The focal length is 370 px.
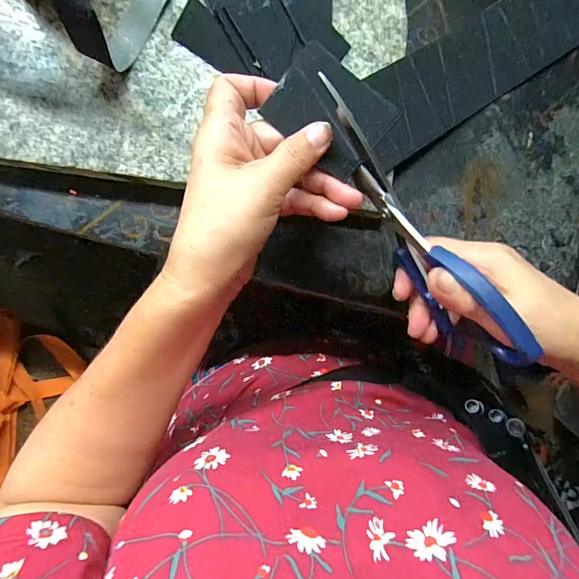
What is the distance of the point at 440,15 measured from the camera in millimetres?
310

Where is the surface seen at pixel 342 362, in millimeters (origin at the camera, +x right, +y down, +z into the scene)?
(52, 72, 359)

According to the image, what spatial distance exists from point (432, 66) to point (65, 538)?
1.321 ft

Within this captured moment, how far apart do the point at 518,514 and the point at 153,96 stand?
350mm

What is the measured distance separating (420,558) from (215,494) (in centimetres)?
10.7

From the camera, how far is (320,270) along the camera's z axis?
0.298 meters

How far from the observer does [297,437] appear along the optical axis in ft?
0.821

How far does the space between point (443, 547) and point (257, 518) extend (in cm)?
9.3

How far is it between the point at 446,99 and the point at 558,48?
12.3 centimetres

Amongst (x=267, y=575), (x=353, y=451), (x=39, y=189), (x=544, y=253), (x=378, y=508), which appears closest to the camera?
(x=267, y=575)

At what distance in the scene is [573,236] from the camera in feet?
1.044

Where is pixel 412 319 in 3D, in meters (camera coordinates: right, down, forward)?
(0.089, 0.021, 0.266)

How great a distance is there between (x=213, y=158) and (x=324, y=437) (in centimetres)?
19.3

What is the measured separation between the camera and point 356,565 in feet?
0.572

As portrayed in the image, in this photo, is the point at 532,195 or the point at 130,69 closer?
the point at 130,69

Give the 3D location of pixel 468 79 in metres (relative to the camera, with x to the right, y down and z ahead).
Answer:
(0.148, -0.174, 0.305)

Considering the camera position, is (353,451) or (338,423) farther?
(338,423)

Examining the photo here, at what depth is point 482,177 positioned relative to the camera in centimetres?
31.2

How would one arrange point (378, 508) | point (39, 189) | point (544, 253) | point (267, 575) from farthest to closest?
1. point (544, 253)
2. point (39, 189)
3. point (378, 508)
4. point (267, 575)

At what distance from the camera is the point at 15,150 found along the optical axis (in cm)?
24.6

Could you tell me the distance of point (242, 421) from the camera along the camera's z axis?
0.266m

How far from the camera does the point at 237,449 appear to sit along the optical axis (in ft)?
0.754

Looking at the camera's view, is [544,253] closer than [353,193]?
No
